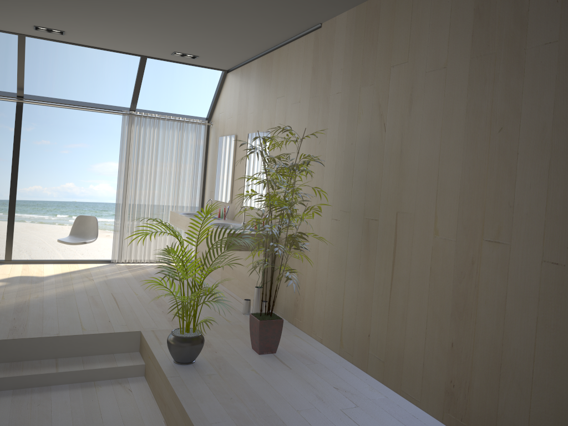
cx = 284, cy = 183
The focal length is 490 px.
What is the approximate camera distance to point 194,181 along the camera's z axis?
7142mm

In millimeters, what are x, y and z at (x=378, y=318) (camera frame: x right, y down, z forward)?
(654, 940, 3415)

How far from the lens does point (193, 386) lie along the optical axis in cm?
305

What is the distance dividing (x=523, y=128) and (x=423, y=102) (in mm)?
784

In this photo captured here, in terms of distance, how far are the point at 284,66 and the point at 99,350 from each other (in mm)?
3158

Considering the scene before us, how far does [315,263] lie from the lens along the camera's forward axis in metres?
4.24

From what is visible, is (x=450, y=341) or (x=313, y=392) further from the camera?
(x=313, y=392)

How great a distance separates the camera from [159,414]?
3199 millimetres

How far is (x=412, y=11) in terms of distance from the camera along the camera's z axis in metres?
3.30

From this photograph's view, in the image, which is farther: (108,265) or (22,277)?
(108,265)

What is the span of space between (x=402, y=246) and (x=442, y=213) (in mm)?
415

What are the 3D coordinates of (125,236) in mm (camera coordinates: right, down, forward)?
(-2185, 729, 6751)

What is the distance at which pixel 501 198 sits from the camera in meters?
2.56

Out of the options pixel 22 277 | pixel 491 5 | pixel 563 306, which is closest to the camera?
pixel 563 306

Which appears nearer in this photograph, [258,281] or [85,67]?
[258,281]

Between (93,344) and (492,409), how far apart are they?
9.50ft

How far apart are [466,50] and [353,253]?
5.48 ft

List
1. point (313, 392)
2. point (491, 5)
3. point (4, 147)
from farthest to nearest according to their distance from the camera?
point (4, 147), point (313, 392), point (491, 5)

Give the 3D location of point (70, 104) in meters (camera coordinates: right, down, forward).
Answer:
(-2.80, -1.04, 6.44)

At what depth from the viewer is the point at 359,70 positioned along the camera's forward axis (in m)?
3.83

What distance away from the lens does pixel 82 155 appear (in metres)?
16.0

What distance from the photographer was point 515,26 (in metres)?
2.56

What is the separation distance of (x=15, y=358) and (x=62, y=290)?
60.6 inches
